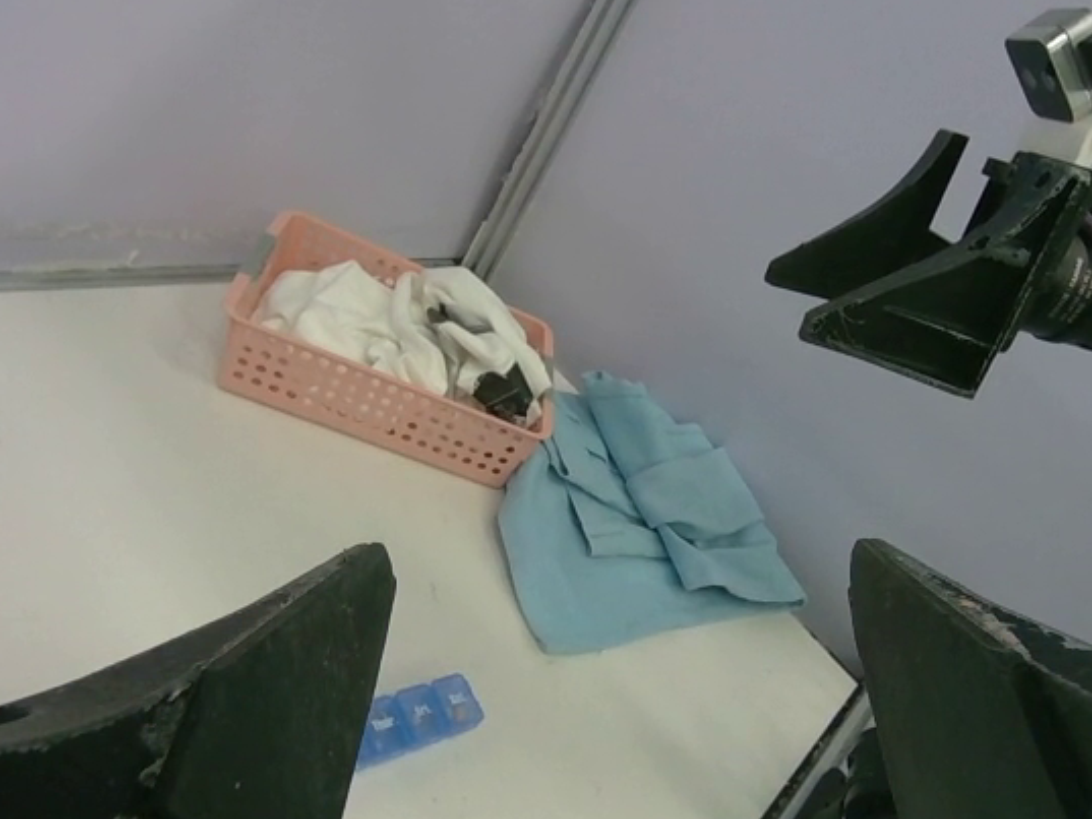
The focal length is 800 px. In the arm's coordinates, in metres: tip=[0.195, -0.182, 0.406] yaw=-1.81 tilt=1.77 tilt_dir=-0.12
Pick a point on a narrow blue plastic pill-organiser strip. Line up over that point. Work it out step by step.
Narrow blue plastic pill-organiser strip: pixel (415, 716)
Going straight down, the gripper lands: below the image
Gap right in the image ~ 0.053 m
Gap up in the image ~ 0.209 m
Image right, in the arm's axes = (cos(yaw), sin(yaw)) = (cos(-1.81), sin(-1.81)) = (-0.237, -0.972)
Image up, in the arm's axes = (-sin(yaw), cos(yaw)) = (0.972, -0.237)
Move = gap right * image right + gap up * image up = 0.053 * (-0.237, -0.972) + 0.209 * (0.972, -0.237) = (0.191, -0.101) m
Target = tip + move = (0.195, -0.182) + (0.191, -0.101) = (0.386, -0.283) m
Distance to move = sqrt(0.191**2 + (-0.101)**2) = 0.216 m
Lined up already (within 0.02 m)? 0.216 >= 0.02, so no
